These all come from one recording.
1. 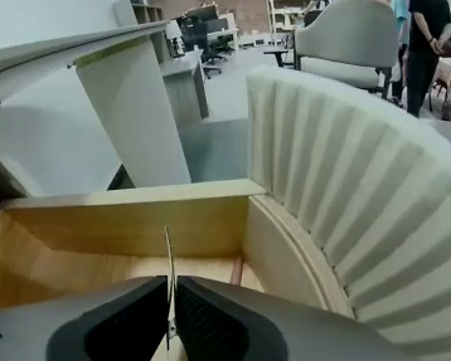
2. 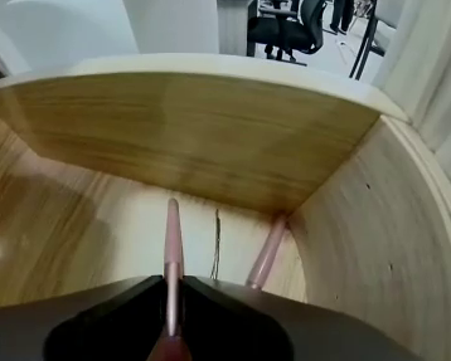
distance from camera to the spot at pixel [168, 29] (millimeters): 434
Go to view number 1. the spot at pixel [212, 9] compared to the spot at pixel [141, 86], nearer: spot at pixel [141, 86]
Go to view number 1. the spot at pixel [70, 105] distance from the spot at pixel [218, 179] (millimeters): 845
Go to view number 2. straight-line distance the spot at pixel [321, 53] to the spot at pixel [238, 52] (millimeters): 1369
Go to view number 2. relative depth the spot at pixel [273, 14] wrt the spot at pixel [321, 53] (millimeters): -870
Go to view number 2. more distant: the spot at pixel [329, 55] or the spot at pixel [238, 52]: spot at pixel [329, 55]
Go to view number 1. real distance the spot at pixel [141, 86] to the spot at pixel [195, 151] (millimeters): 799
